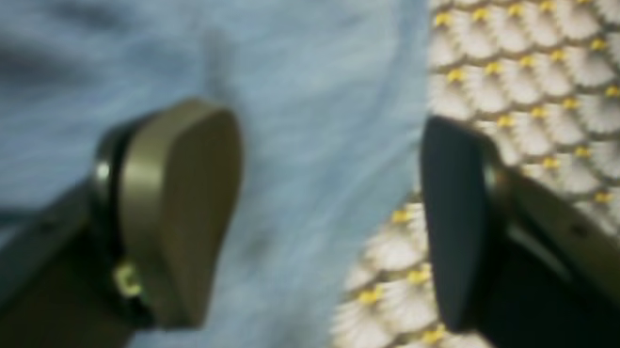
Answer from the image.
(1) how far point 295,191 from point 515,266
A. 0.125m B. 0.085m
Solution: A
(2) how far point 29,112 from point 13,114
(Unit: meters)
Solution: 0.004m.
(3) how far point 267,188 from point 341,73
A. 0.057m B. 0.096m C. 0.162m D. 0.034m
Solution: A
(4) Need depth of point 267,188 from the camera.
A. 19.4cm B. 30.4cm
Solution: A
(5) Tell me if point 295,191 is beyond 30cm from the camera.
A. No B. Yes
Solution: A
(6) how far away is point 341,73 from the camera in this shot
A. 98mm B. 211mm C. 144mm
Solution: B
